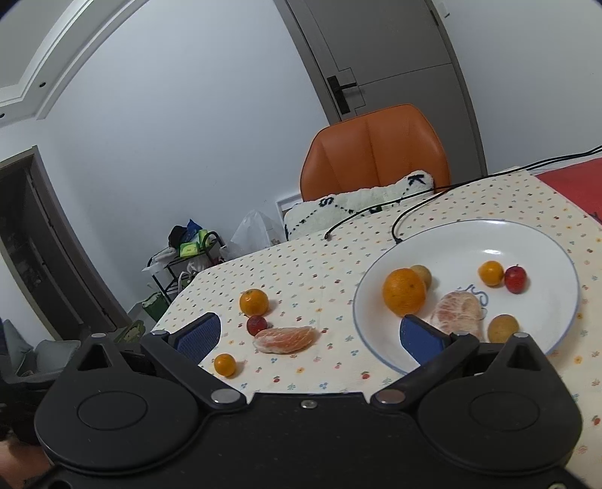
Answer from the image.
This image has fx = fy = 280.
Subtracting the depth of the surface at column 354, row 89 from that of the surface at column 122, row 304 gives 93 cm.
Of the surface at column 408, row 235 and the surface at column 462, row 261, the camera is farther from the surface at column 408, row 235.
Comparing the surface at column 504, row 82 with the surface at column 125, row 185, the object at greater depth is the surface at column 125, row 185.
Along the camera's viewing axis, the surface at column 228, row 154 is 167 cm out.
The Euclidean distance from the surface at column 125, row 185 to the surface at column 408, row 235 measures 221 cm.
